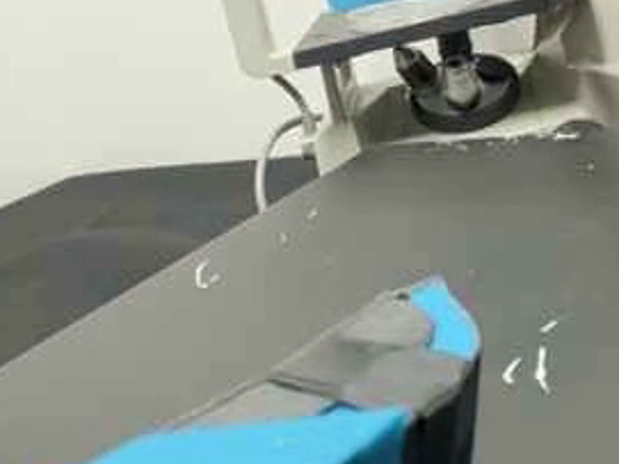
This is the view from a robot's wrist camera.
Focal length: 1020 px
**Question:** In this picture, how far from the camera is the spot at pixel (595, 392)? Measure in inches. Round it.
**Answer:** Depth: 10 in.

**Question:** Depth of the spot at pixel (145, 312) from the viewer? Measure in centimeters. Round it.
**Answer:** Estimated at 40 cm.

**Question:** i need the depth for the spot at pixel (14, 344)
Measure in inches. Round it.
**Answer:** About 29 in.

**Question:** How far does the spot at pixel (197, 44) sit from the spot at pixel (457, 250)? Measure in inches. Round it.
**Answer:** It comes to 28 in.

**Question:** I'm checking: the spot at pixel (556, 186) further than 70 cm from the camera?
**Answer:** No.

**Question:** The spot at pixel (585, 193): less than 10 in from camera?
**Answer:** No.

